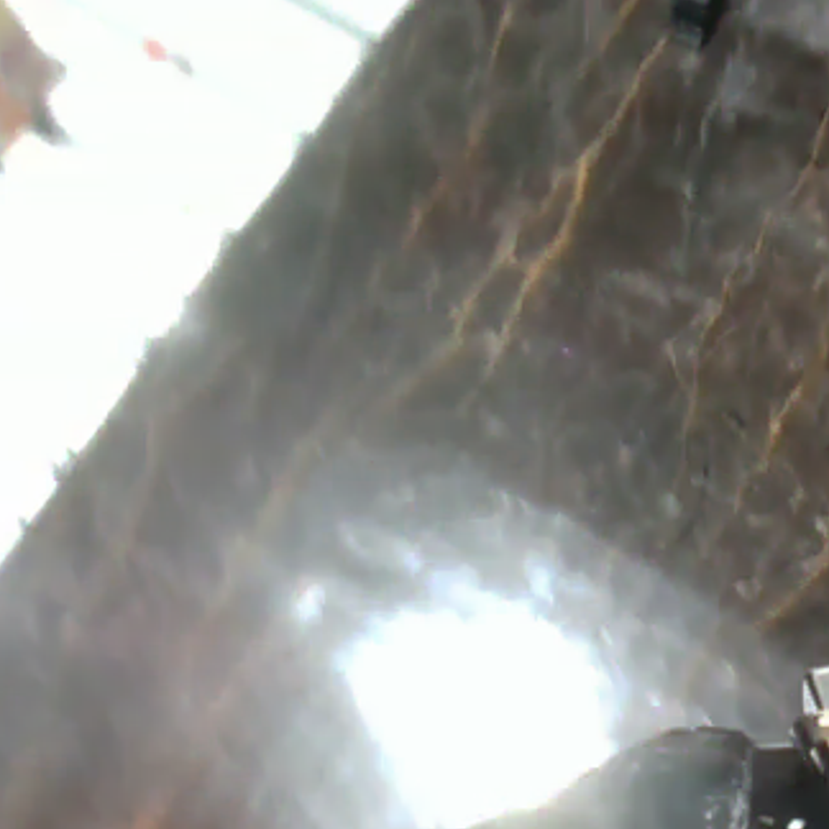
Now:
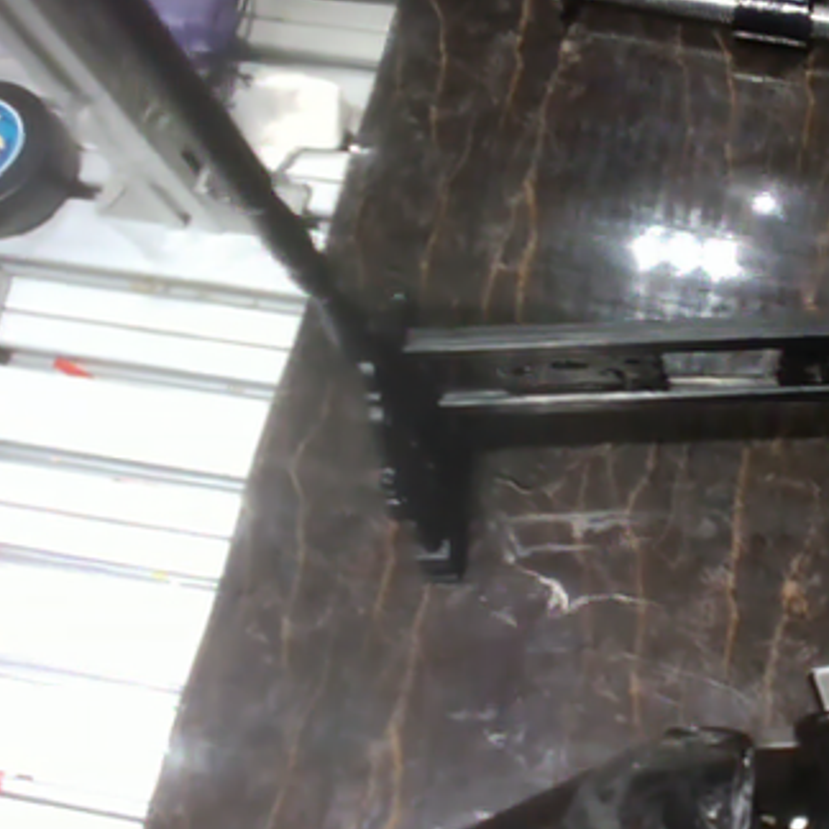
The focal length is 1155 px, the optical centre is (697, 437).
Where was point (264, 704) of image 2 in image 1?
[357, 227]
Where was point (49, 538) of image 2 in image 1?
[167, 21]
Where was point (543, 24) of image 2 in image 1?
out of view
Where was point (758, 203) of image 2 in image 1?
out of view
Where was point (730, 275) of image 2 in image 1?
out of view
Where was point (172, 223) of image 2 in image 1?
out of view
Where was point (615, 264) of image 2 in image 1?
out of view
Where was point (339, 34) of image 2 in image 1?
out of view
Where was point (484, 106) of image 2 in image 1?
out of view
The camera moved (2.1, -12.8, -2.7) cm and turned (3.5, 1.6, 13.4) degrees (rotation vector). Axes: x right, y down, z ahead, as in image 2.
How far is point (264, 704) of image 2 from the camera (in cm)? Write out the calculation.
Same point in image 1: (357, 227)
Lens distortion: small
With the camera's turn undone = (357, 227) rotated by (-3.5, -1.6, -13.4) degrees = (293, 385)
Parallax in y = 385 - 704 = -319 px
Pixels from centre = 385 - 437 = -52 px
Depth = (focal length × move down - pixels from centre × move ahead) / parallax = (1155 × (-12.8) - (-52) × (-2.7)) / (-319) = (-14784 - 140.4) / (-319) = -14924.4 / (-319) = 46.8 cm
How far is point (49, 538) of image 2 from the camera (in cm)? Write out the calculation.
Same point in image 1: (167, 21)
Lens distortion: small
With the camera's turn undone = (167, 21) rotated by (-3.5, -1.6, -13.4) degrees = (63, 229)
Parallax in y = 229 - 538 = -309 px
Pixels from centre = 229 - 437 = -208 px
Depth = (focal length × move down - pixels from centre × move ahead) / parallax = (1155 × (-12.8) - (-208) × (-2.7)) / (-309) = (-14784 - 561.6) / (-309) = -15345.6 / (-309) = 49.7 cm
